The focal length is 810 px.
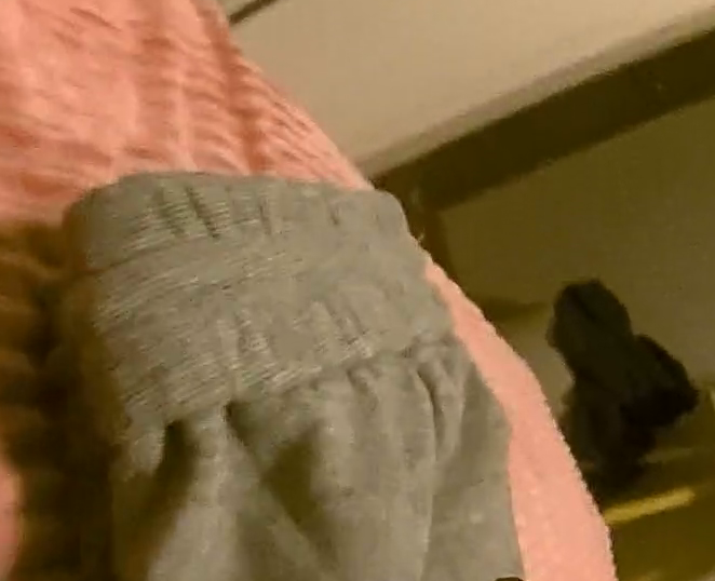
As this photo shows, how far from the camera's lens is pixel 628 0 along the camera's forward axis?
1.379 m

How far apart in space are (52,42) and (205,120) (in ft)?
0.249

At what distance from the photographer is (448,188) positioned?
3.121 m

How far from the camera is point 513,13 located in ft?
4.542

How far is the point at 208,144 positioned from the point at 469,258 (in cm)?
270.6

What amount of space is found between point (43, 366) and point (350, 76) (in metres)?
1.391

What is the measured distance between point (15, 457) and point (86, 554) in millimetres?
23

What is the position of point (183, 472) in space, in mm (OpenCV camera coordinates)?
(-30, 31, 135)

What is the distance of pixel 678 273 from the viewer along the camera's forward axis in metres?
2.525

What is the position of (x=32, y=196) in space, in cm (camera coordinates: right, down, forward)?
(-7.1, -2.2, 16.9)

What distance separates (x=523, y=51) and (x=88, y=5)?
4.438ft

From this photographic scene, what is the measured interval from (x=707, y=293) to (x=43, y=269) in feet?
8.475

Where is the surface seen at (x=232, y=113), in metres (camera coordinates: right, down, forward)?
(-0.046, -0.068, 0.300)

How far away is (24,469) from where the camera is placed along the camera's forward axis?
0.450 ft

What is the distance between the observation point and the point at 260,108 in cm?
32.9

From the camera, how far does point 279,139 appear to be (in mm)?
332

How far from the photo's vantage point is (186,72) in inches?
10.92

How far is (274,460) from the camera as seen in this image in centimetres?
14.6
